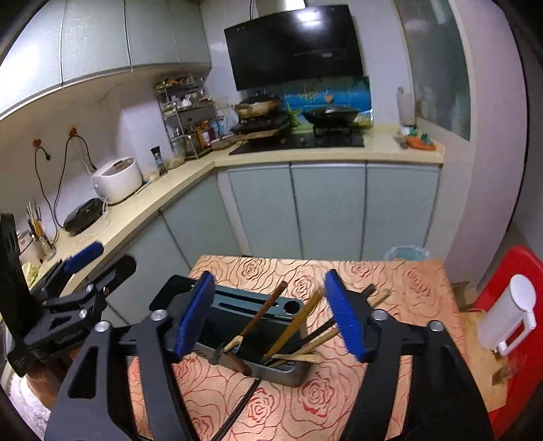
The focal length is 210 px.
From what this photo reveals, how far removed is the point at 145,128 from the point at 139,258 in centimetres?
84.6

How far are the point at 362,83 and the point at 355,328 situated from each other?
1475mm

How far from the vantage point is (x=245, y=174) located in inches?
43.42

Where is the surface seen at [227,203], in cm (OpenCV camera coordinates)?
(-25.8, -12.0, 126.8)

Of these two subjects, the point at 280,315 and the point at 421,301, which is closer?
the point at 280,315

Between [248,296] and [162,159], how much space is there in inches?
48.94

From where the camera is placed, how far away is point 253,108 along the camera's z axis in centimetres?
104.2

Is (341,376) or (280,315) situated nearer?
(280,315)

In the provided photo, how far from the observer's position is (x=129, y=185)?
2.992 feet

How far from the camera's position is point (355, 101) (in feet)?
3.724

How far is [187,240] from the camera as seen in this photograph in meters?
0.984

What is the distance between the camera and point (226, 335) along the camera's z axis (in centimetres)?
27.3

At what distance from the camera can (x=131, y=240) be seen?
2.222 feet

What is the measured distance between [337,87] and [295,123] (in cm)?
41.2

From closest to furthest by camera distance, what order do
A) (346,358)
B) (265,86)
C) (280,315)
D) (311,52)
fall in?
(280,315) → (346,358) → (311,52) → (265,86)

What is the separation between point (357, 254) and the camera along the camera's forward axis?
1.153 meters

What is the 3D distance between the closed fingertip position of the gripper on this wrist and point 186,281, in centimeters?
21.6

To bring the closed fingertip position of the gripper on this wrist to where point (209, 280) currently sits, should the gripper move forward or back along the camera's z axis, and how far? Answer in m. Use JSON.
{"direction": "back", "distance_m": 0.024}

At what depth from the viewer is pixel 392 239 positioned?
101.1cm

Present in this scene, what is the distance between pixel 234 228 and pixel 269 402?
1190 mm

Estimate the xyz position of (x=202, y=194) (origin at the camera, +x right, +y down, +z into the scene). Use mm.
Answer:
(-360, -150, 1078)

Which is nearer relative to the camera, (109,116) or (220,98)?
(109,116)

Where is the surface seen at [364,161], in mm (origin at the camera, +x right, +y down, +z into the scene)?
(430, -277, 855)

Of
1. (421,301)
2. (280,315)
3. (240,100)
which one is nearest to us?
(280,315)

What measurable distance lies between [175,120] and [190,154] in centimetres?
28.4

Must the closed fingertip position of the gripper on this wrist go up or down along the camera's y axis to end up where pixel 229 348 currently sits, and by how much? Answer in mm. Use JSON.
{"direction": "down", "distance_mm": 119}

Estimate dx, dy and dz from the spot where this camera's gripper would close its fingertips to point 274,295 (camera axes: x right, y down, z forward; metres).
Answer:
(0.003, 0.030, 0.054)
